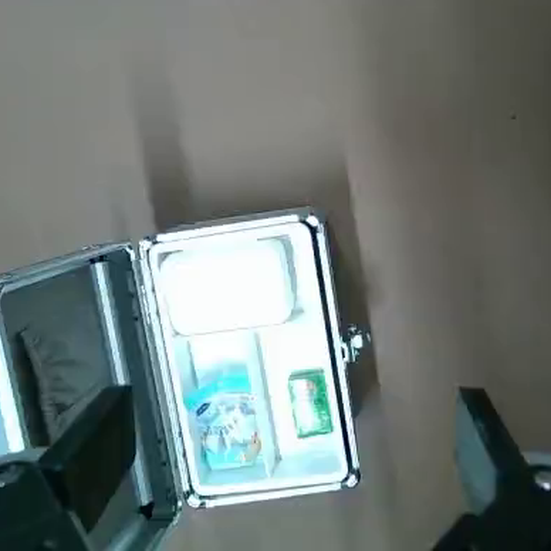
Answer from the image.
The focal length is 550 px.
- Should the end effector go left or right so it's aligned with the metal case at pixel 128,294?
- left
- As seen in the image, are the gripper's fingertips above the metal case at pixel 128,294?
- no
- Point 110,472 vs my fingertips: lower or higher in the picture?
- lower
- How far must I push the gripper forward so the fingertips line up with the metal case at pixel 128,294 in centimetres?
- 31.7 centimetres
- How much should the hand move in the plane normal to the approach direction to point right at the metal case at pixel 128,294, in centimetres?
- left: 17.1 centimetres, down: 5.7 centimetres
